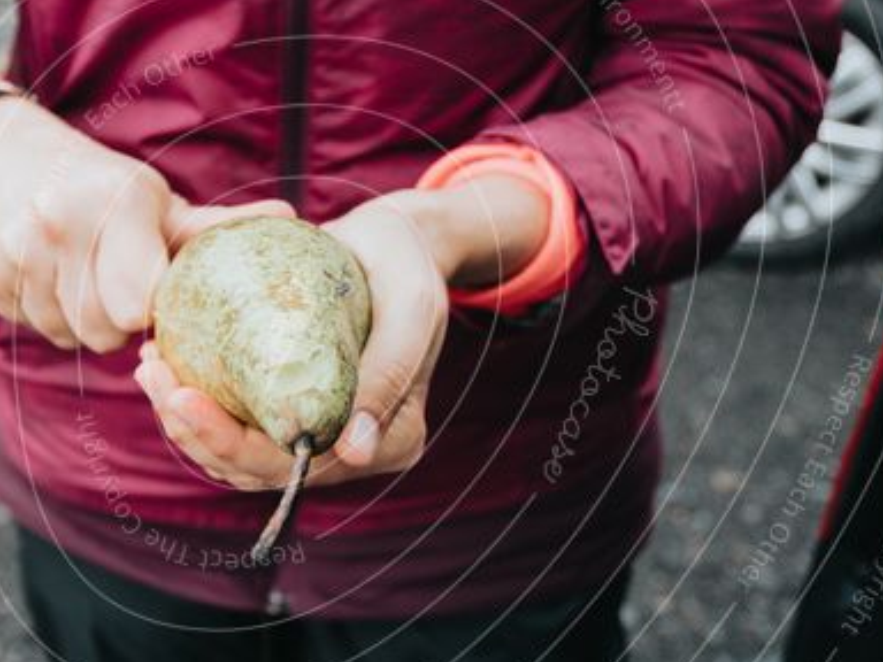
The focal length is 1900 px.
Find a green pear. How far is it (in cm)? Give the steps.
Pixel: (267, 336)
Endpoints: (240, 221), (267, 557)
Size in the image = sqrt((267 - 240)**2 + (557 - 221)**2) = 337 px
Physical size ~ 11.1 cm
Distance = focal length * physical size / size in the image = 1900 * 11.1 / 337 = 62.6 cm
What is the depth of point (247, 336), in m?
0.620
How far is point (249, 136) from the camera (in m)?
0.717
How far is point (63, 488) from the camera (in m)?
0.798
